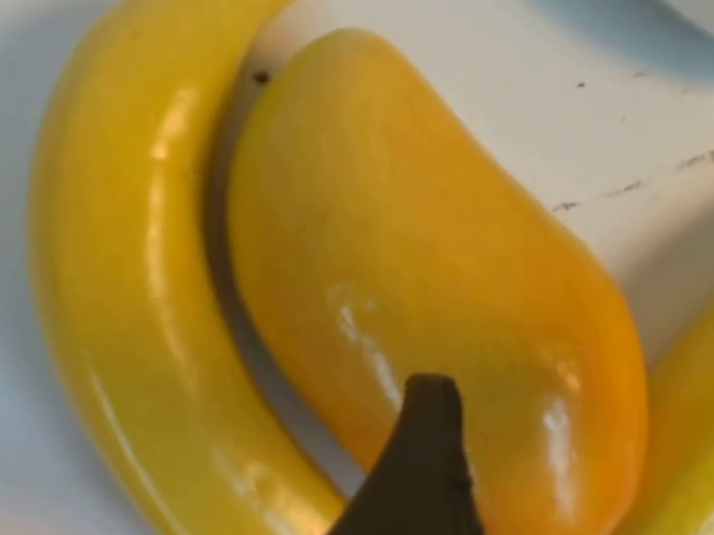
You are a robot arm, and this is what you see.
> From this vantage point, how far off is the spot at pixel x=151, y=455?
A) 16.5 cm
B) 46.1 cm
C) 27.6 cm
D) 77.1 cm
A
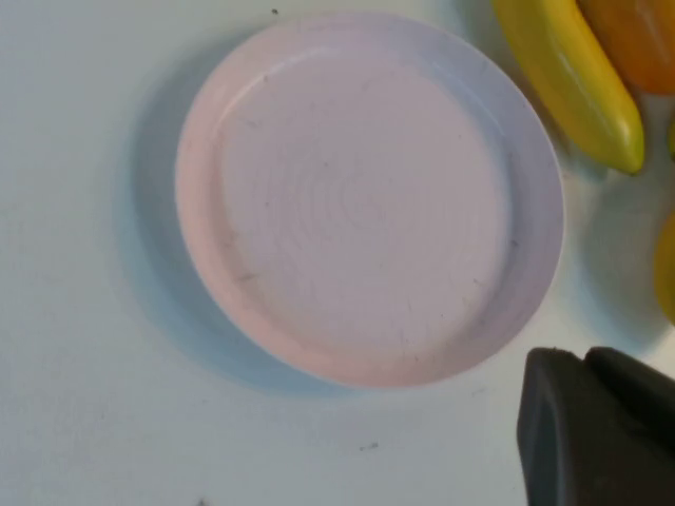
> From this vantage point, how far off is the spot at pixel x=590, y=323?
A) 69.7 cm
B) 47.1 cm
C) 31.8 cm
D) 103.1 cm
C
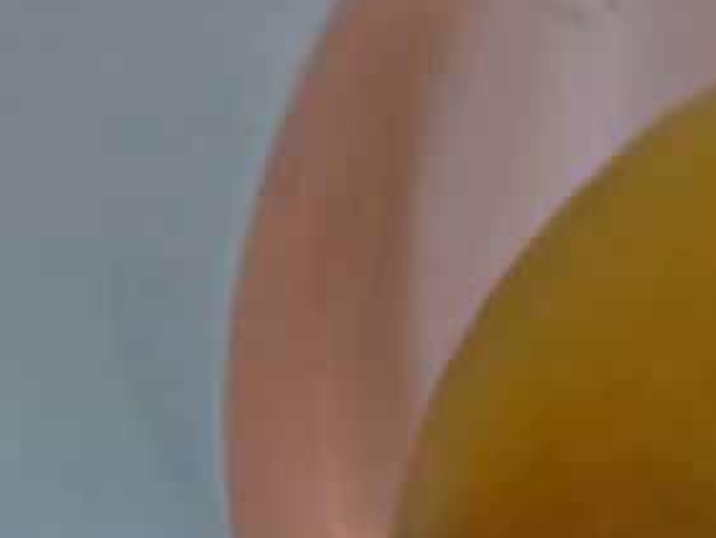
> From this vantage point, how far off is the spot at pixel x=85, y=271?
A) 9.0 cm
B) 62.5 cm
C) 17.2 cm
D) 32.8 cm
C
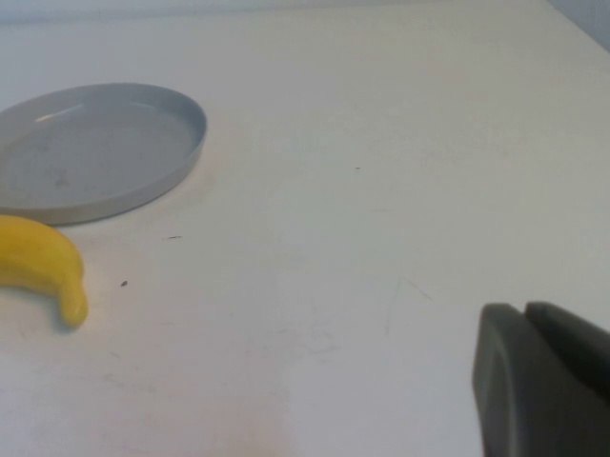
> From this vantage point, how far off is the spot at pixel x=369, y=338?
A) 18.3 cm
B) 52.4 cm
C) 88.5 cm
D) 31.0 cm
D
